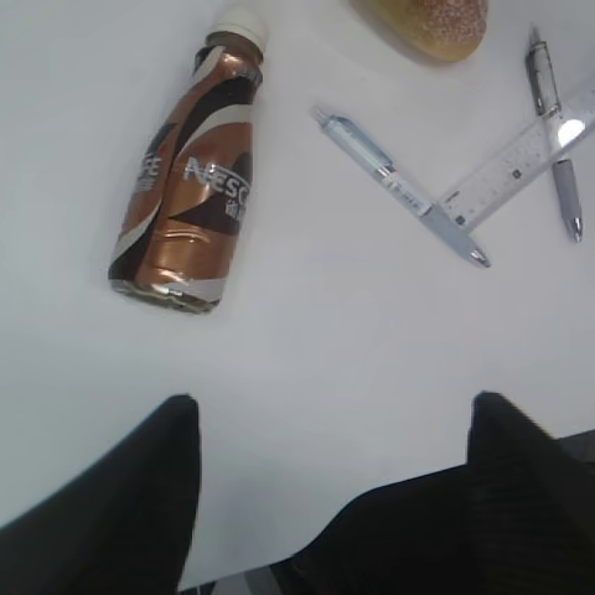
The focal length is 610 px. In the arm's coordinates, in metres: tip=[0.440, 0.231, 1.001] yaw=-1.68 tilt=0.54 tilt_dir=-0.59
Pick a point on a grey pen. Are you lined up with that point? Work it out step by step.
Grey pen: at (346, 135)
Where the gripper would land: (219, 374)
Error right in the picture ≈ 0.073 m
Error up in the picture ≈ 0.145 m
Picture right, in the arm's axes = (cos(yaw), sin(yaw)) = (cos(-1.68), sin(-1.68)) = (-0.109, -0.994)
Picture up, in the arm's axes = (-sin(yaw), cos(yaw)) = (0.994, -0.109)
Move = error right × picture right + error up × picture up = 0.073 × (-0.109, -0.994) + 0.145 × (0.994, -0.109) = (0.136, -0.088) m
Goal = tip + move = (0.440, 0.231) + (0.136, -0.088) = (0.576, 0.143) m
Distance to move = √(0.136² + (-0.088)²) = 0.162 m
Lined up (within 0.02 m)? 0.162 ≥ 0.02, so no
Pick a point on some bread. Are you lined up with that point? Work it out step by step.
Bread: at (443, 27)
Where the gripper would land: (219, 374)
Error right in the picture ≈ 0.122 m
Error up in the picture ≈ 0.203 m
Picture right, in the arm's axes = (cos(yaw), sin(yaw)) = (cos(-1.68), sin(-1.68)) = (-0.109, -0.994)
Picture up, in the arm's axes = (-sin(yaw), cos(yaw)) = (0.994, -0.109)
Move = error right × picture right + error up × picture up = 0.122 × (-0.109, -0.994) + 0.203 × (0.994, -0.109) = (0.188, -0.143) m
Goal = tip + move = (0.440, 0.231) + (0.188, -0.143) = (0.628, 0.088) m
Distance to move = √(0.188² + (-0.143)²) = 0.236 m
Lined up (within 0.02 m)? 0.236 ≥ 0.02, so no
